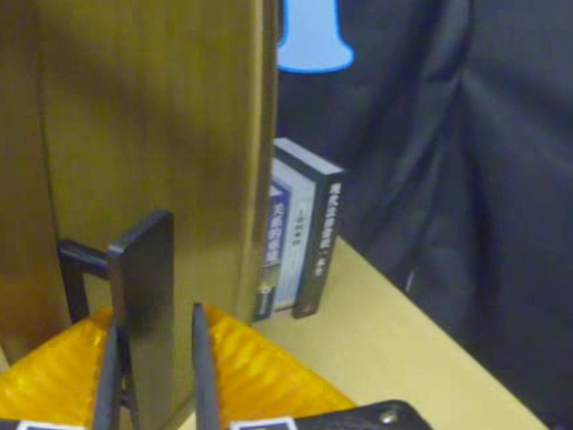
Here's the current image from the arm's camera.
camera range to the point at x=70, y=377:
10.1 cm.
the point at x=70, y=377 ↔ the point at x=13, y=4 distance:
13.0 cm.
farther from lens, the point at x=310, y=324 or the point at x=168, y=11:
The point at x=310, y=324.
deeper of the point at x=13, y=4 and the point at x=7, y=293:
The point at x=7, y=293.
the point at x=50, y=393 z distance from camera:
9.1 cm.
